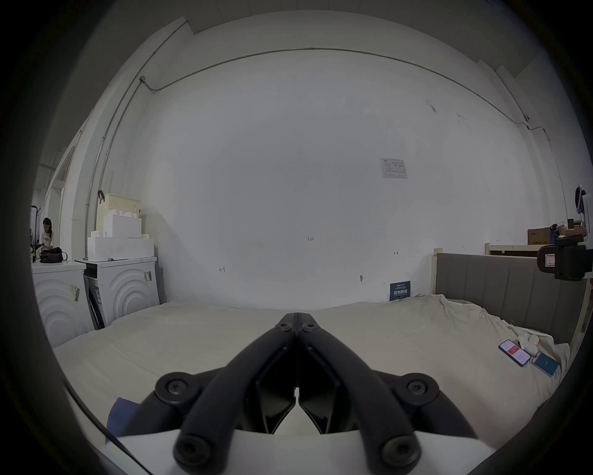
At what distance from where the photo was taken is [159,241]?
1.24m

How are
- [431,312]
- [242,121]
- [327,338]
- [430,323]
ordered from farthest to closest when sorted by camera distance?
1. [242,121]
2. [431,312]
3. [430,323]
4. [327,338]

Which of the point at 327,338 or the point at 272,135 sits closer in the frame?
the point at 327,338

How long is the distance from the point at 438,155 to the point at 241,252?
6.009 ft

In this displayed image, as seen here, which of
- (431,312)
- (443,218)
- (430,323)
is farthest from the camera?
(443,218)

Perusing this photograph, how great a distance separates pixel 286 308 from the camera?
1.14 m

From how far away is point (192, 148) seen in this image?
124.8 centimetres

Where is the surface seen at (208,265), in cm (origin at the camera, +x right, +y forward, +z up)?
(-66.2, 119.6, -20.8)

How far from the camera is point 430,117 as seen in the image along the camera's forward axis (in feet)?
3.60

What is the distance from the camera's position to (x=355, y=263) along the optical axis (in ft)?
3.72

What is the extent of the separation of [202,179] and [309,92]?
1.19m

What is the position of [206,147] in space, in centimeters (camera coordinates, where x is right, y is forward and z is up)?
(-76.7, 123.6, 76.8)

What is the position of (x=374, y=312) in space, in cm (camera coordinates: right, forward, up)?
(45.2, 90.1, -43.7)

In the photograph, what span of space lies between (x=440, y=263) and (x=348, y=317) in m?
0.77

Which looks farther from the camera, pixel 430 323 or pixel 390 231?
pixel 390 231

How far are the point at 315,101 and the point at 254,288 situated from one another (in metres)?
1.57

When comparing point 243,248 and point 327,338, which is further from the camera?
point 243,248

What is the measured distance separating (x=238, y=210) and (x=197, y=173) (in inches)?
20.78

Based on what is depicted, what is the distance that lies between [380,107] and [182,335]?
6.933ft

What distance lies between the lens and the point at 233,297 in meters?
1.17

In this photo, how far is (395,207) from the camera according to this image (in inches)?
44.36

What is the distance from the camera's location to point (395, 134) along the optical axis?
113.2cm

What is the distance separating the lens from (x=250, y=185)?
1.20 metres
